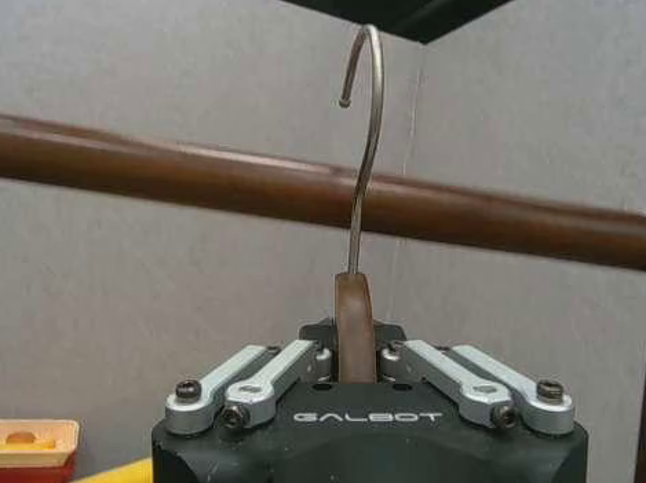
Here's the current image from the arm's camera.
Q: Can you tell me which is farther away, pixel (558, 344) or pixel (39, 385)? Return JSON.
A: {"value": "pixel (39, 385)"}
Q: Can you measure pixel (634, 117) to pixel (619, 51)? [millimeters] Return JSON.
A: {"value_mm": 143}
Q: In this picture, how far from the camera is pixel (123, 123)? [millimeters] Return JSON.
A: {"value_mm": 1197}
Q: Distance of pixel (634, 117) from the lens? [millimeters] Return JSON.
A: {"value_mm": 982}
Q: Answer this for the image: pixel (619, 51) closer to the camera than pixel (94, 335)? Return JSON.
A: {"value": true}
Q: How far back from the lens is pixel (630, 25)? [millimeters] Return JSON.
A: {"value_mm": 998}
